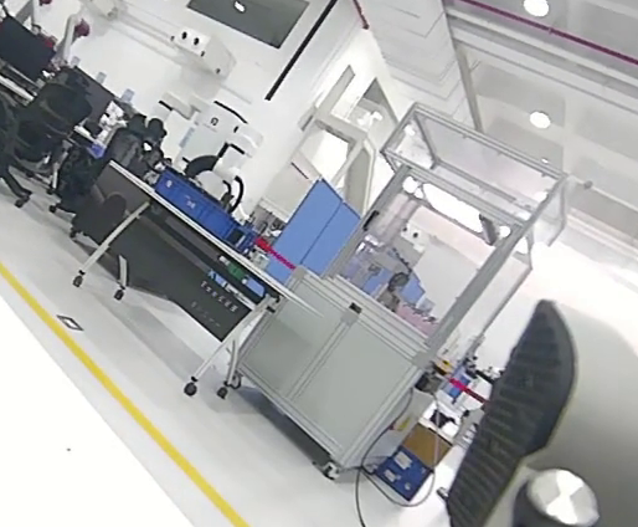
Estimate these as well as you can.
Question: I'd like to know the distance between pixel (227, 70) and pixel (359, 400). Answer in metres. A rough figure will do. Return JSON.
Answer: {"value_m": 4.3}

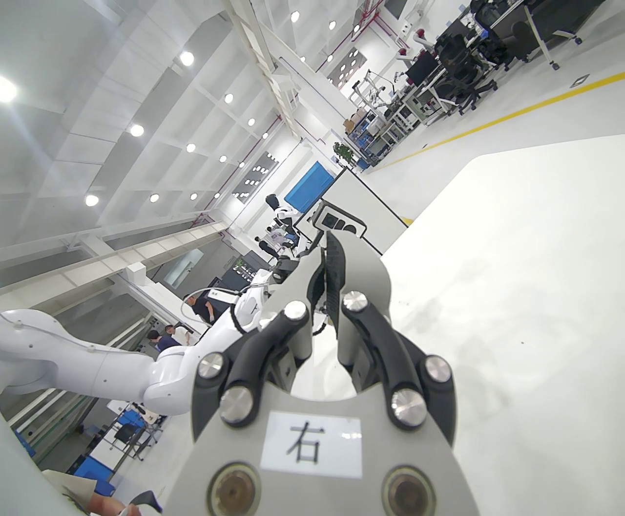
Question: I'd like to know the distance between pixel (482, 250) and pixel (344, 68). Answer in metres. A rough figure will do. Return JSON.
Answer: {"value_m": 7.0}

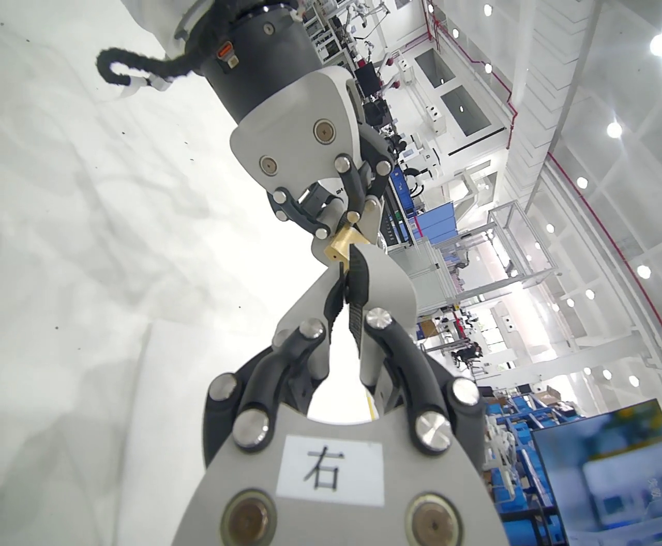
Question: I'd like to know the distance between pixel (414, 141) and pixel (537, 433). Answer in metres. A rough figure will do. Return JSON.
Answer: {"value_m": 3.9}

